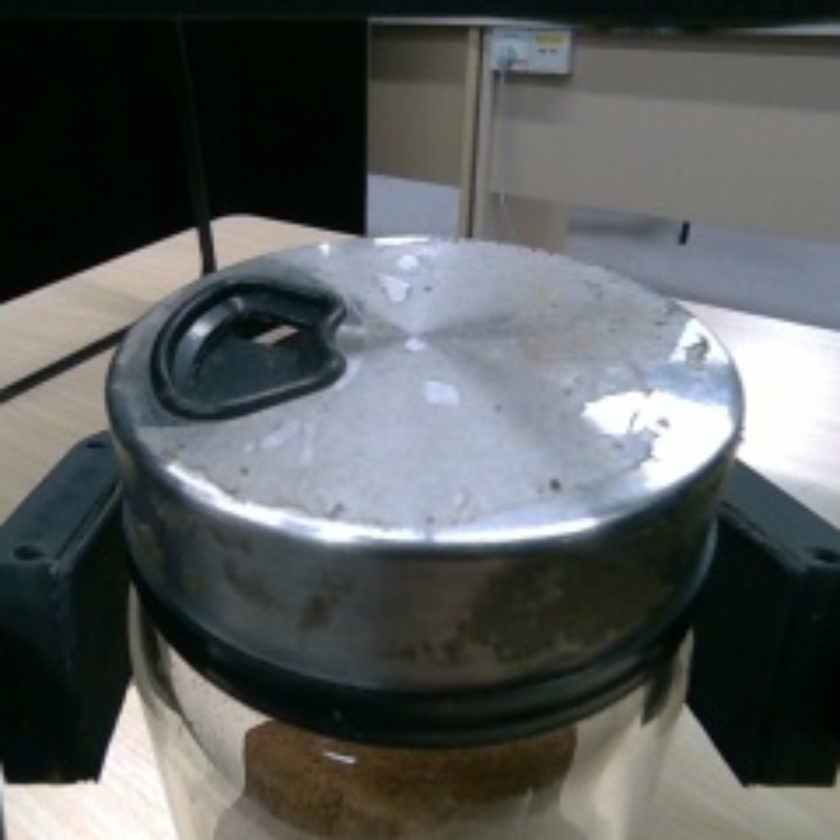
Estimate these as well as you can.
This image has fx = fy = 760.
The metal lid measures 0.048 metres across.
In camera coordinates, the metal lid has a depth of 0.057 metres.
